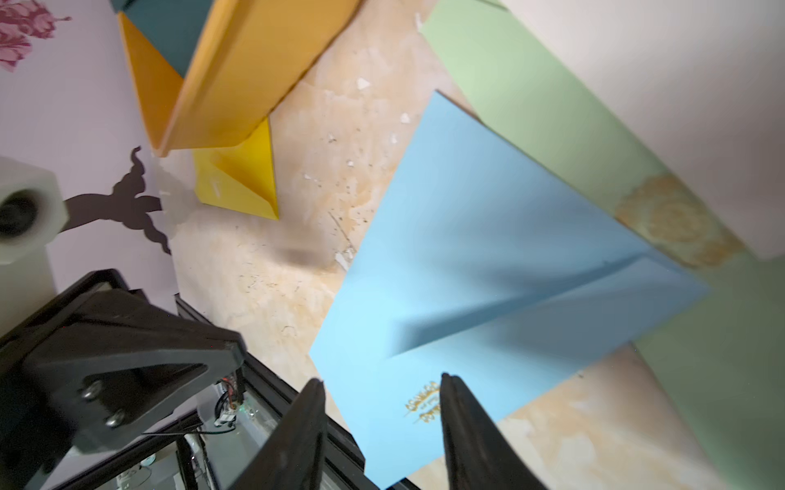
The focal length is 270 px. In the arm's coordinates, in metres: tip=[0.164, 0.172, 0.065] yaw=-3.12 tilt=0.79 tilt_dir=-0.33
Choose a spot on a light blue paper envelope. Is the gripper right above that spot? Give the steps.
Light blue paper envelope: at (500, 283)
Going straight down, the gripper lands at: (463, 328)
Error right in the image: about 0.016 m
Error up in the image: about 0.026 m
Image right, in the arm's axes = (cos(yaw), sin(yaw)) = (cos(-3.12), sin(-3.12)) = (-1.000, -0.022)
Image up, in the arm's axes = (-sin(yaw), cos(yaw)) = (0.022, -1.000)
Move = error right * image right + error up * image up = 0.016 * (-1.000, -0.022) + 0.026 * (0.022, -1.000) = (-0.015, -0.026) m
Target = tip + move = (0.164, 0.172) + (-0.015, -0.026) = (0.149, 0.146) m
Length of the move = sqrt((-0.015)^2 + (-0.026)^2) = 0.030 m
Lined up (within 0.02 m)? 0.030 >= 0.02, so no
